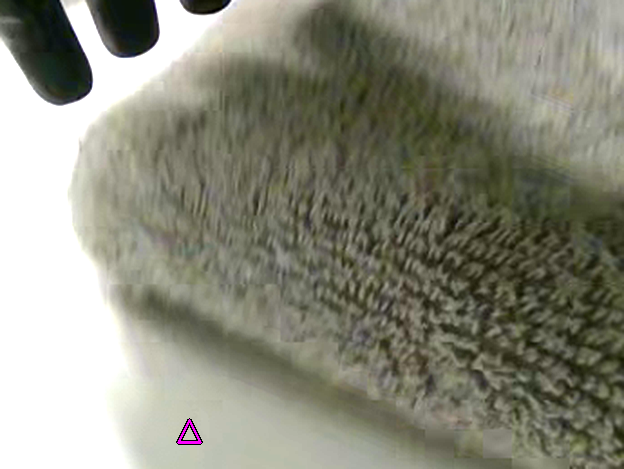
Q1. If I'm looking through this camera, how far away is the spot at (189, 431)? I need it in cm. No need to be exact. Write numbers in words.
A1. Twenty-two centimetres

